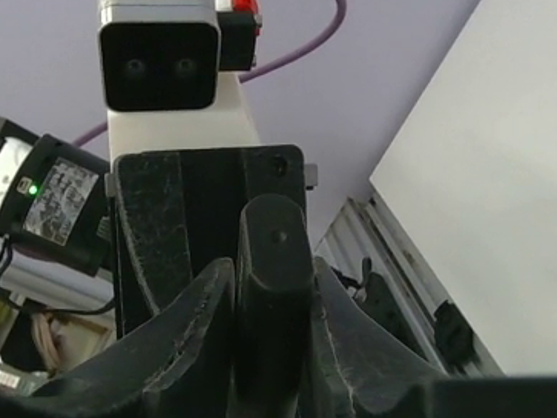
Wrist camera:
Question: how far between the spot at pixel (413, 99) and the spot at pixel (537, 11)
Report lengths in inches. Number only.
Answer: 8.8

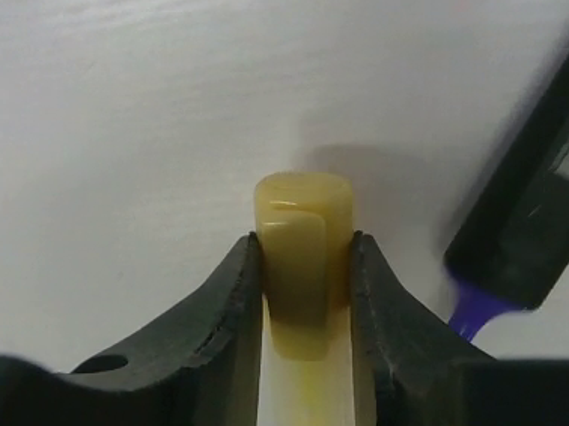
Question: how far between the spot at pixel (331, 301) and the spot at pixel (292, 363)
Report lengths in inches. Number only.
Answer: 0.9

